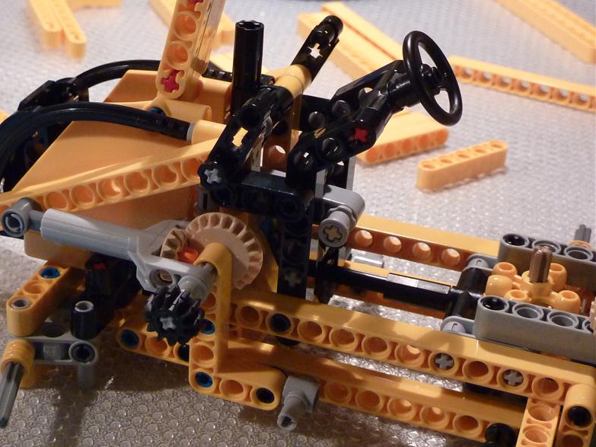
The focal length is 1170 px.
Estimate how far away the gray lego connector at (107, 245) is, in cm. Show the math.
Opposite edges: (4, 233), (211, 267)
Actual size: about 5.1 cm
Size in pixels = sqrt((211 - 4)^2 + (267 - 233)^2) = 210 px
Distance from the camera = focal length * actual size / size in pixels = 1170 * 5.1 / 210 = 28.4 cm
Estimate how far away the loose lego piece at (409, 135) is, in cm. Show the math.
Opposite edges: (359, 155), (449, 132)
Actual size: about 3.5 cm
Size in pixels = sqrt((449 - 359)^2 + (155 - 132)^2) = 93 px
Distance from the camera = focal length * actual size / size in pixels = 1170 * 3.5 / 93 = 44.0 cm
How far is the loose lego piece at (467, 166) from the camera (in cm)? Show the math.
Opposite edges: (416, 179), (507, 154)
Actual size: about 3.4 cm
Size in pixels = sqrt((507 - 416)^2 + (179 - 154)^2) = 94 px
Distance from the camera = focal length * actual size / size in pixels = 1170 * 3.4 / 94 = 42.3 cm
